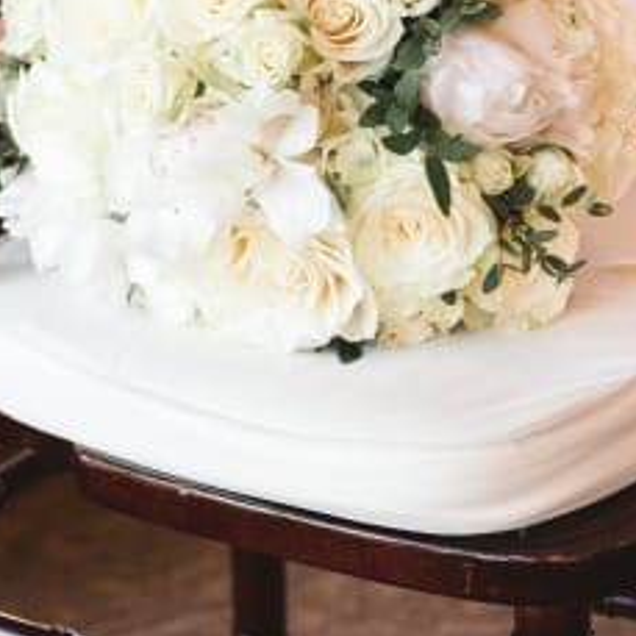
| the white flower bouquet depth estimate | 1.8 m. |
